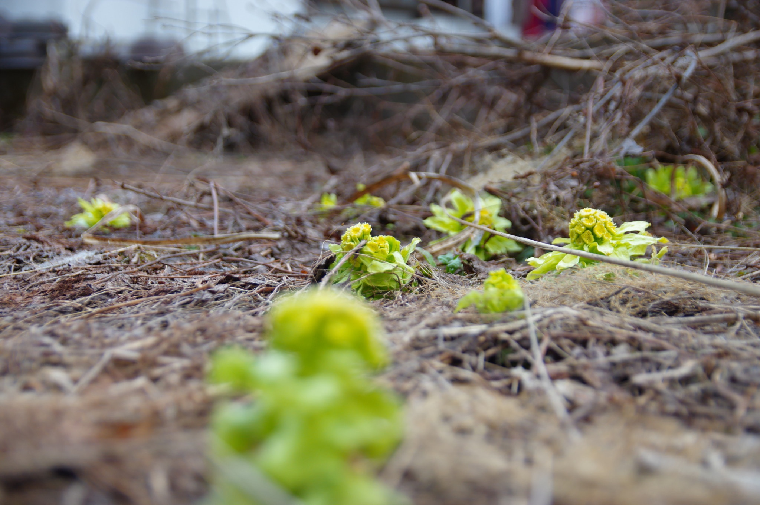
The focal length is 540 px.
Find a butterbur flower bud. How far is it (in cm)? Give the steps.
Pixel: (327, 328)
Edge pixels: (271, 317), (380, 339)
Size in pixels = √((380 - 271)² + (339 - 317)²) = 111 px
Real size ≈ 5.4 cm
Distance from the camera = focal length × real size / size in pixels = 540 × 5.4 / 111 = 26.3 cm
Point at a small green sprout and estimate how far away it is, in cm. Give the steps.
Pixel: (598, 242)
Edge pixels: (527, 260), (667, 239)
Size in pixels = √((667 - 527)² + (260 - 239)²) = 142 px
Real size ≈ 12.8 cm
Distance from the camera = focal length × real size / size in pixels = 540 × 12.8 / 142 = 48.7 cm
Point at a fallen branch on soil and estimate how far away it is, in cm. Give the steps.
Pixel: (178, 241)
Edge pixels: (84, 241), (281, 237)
Size in pixels = √((281 - 84)² + (241 - 237)²) = 197 px
Real size ≈ 21.5 cm
Distance from the camera = focal length × real size / size in pixels = 540 × 21.5 / 197 = 58.9 cm
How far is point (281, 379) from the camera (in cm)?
24.3
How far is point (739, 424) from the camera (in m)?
0.289
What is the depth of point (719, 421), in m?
0.294
